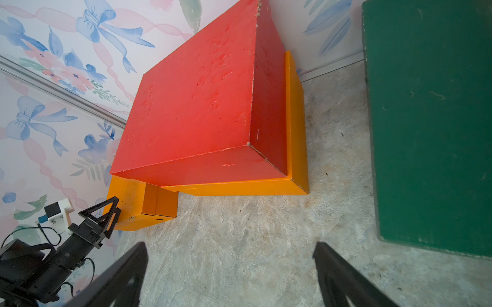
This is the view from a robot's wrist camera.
how far do I still have to push forward to be even with the bottom orange box near <293, 184>
Report lengths in inches. No need to be exact. Number only. Answer: 7
how far do I still have to push forward to be even with the red box near <205, 132>
Report lengths in inches. No need to be exact. Number only. Answer: 6
What left-right shift would put the TCP in line with the bottom orange box near <293, 184>? Report lengths in inches. No need to be exact. Number only. Positive means left. Answer: -4
quick check: the red box near <205, 132> left or right of the tool tip Answer: left
Up or down relative to the camera picture to get the arm pointing at the red box near <205, 132>? Answer: up
